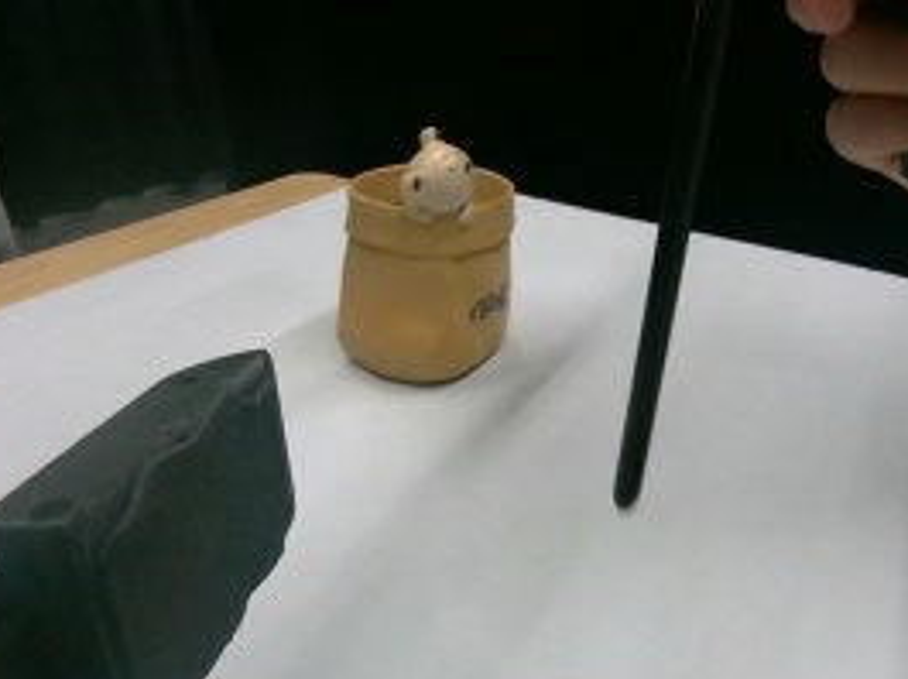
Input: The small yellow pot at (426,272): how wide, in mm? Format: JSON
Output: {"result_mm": 70}
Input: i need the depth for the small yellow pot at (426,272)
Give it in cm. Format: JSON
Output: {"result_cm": 30.4}
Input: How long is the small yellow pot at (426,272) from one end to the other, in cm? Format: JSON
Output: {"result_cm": 10.3}
